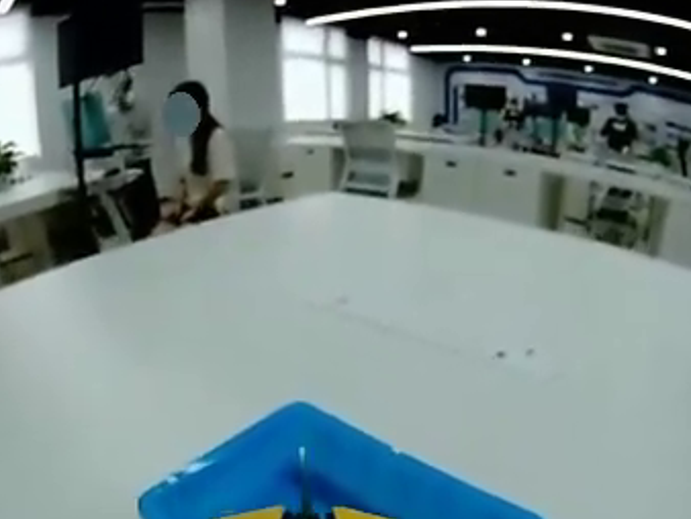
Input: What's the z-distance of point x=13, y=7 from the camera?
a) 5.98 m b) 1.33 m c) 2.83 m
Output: c
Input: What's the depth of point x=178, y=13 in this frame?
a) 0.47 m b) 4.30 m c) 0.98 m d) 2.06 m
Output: b
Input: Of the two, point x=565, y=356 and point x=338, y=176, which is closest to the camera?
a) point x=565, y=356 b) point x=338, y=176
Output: a
